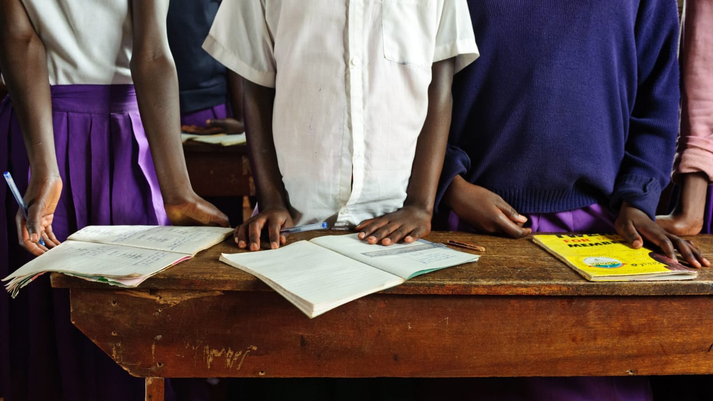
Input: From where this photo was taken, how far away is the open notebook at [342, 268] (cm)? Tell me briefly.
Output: I'd estimate 99.6 cm.
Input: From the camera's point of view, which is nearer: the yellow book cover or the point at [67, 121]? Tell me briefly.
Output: The yellow book cover.
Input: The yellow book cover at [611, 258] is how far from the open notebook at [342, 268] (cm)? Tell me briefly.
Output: 40.4 cm or so.
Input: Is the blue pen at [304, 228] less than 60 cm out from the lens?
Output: No.
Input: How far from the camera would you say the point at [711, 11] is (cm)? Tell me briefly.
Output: Roughly 132.5 cm from the viewpoint.
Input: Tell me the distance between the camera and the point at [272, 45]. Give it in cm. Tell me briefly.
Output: I'd say 123.9 cm.
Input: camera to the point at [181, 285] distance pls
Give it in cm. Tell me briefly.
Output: Estimated at 97.9 cm.
